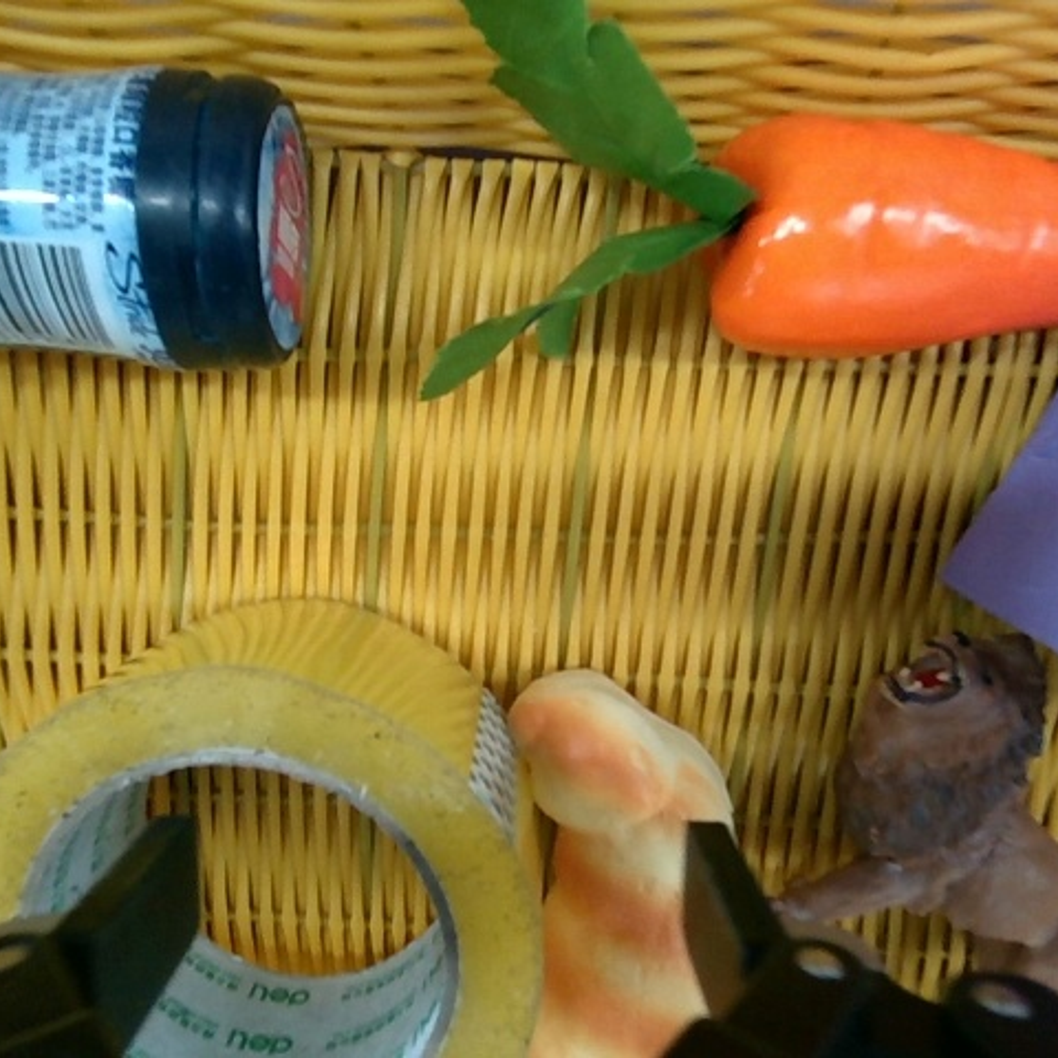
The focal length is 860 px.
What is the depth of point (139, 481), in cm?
19.0
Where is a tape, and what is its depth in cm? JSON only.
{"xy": [316, 693], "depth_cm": 14.5}
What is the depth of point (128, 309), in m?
0.133
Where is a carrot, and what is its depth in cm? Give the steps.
Pixel: (889, 236)
Edge pixels: (956, 337), (963, 134)
Apparent size = √((963 − 956)² + (337 − 134)²) = 203 px
Actual size ≈ 3.4 cm
Depth = focal length × actual size ÷ apparent size = 860 × 3.4 ÷ 203 = 14.4 cm
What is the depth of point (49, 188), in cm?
12.5
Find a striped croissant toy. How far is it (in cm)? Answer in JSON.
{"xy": [620, 776], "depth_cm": 17.6}
